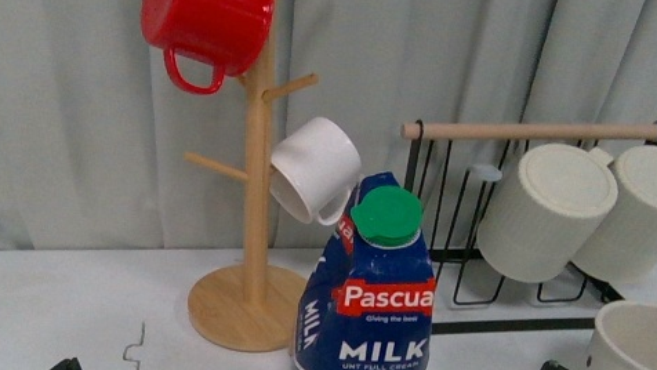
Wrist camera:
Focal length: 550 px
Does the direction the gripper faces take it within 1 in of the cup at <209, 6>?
No
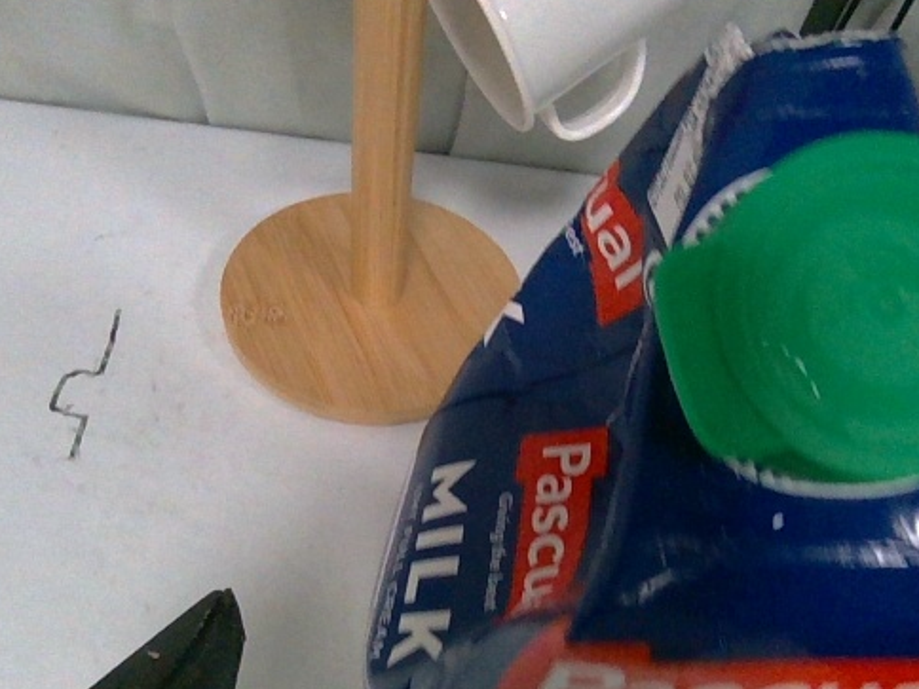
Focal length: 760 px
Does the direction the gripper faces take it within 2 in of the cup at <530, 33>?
No
